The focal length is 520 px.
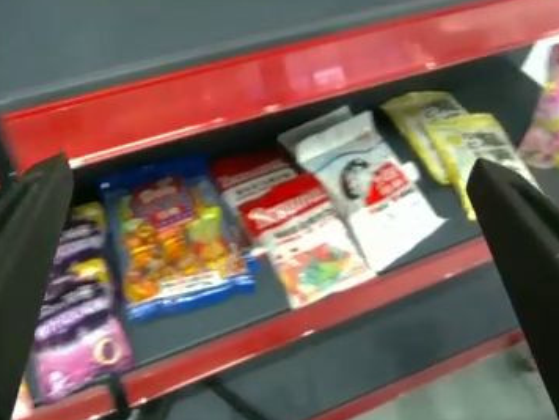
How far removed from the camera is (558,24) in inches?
16.41

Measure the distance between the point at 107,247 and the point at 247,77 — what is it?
45.3 cm

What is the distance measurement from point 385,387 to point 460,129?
521 mm

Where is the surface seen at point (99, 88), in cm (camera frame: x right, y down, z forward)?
(-10.6, -7.1, 29.7)

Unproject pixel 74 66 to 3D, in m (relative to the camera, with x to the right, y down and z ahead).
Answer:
(-0.126, -0.088, 0.307)

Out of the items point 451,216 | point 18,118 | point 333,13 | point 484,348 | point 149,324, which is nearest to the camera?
point 18,118

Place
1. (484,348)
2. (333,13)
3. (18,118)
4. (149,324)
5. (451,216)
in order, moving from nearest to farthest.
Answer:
(18,118), (333,13), (149,324), (451,216), (484,348)

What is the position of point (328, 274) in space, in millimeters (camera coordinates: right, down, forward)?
(65, 87, 703)

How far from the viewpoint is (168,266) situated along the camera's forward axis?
66.4cm

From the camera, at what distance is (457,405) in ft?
3.783

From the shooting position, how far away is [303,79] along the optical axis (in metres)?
0.340

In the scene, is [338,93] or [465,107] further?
[465,107]

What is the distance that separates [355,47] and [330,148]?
43.9 cm

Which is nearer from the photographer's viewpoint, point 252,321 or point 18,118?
point 18,118

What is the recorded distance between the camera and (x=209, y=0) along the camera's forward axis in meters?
0.360

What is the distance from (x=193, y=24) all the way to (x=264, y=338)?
44.5 cm

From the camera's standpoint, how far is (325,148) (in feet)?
2.561

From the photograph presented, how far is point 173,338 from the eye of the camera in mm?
640

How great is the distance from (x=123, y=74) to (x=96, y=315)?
1.369 feet

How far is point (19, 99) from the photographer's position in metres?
0.286

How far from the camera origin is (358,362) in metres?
1.070

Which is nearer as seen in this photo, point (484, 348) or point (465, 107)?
point (465, 107)

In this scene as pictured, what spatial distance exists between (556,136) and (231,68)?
686 mm
